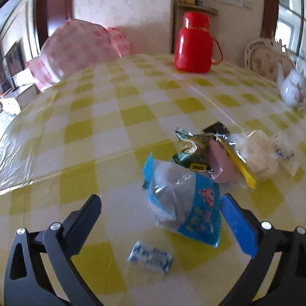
What's the range from the camera to the spot at (x=102, y=52)?
79.5 cm.
What's the depth of the red thermos seen at (x=194, y=42) in this frame?
37.1 cm.
When you look at this photo, can you tell me which of the two, the green packet seen at (x=192, y=148) or the spot at (x=164, y=113), is positioned farther away from the camera that took it?
The spot at (x=164, y=113).
How far is the green packet seen at (x=192, y=148) to the red thermos seen at (x=194, y=42)?
43.9 cm.
What depth would a depth sensor at the camera report for the pink checked cover seen at (x=79, y=54)?
71.1 cm.
depth from camera for the spot at (x=217, y=110)
26.8 cm.
